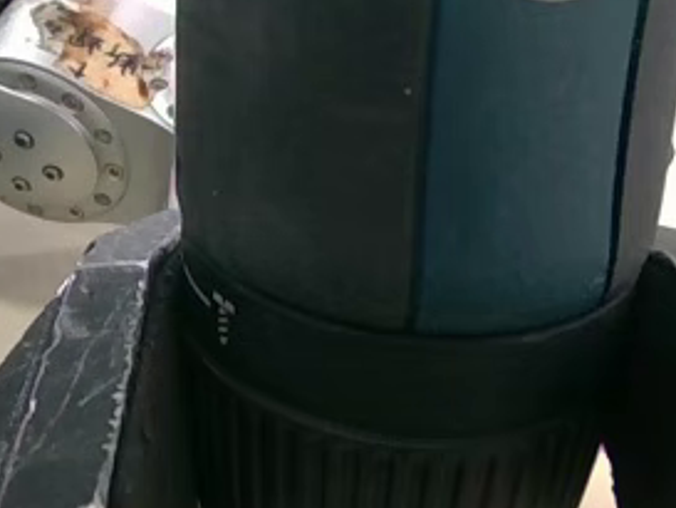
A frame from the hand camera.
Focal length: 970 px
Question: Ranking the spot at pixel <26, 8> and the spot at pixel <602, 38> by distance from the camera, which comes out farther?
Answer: The spot at pixel <26, 8>.

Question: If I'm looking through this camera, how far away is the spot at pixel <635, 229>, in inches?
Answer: About 2.9 inches.

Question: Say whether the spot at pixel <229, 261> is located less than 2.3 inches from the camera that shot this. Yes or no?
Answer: No.

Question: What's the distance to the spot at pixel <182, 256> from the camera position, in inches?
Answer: About 3.2 inches.

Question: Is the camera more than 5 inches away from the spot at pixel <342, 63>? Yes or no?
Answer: No.

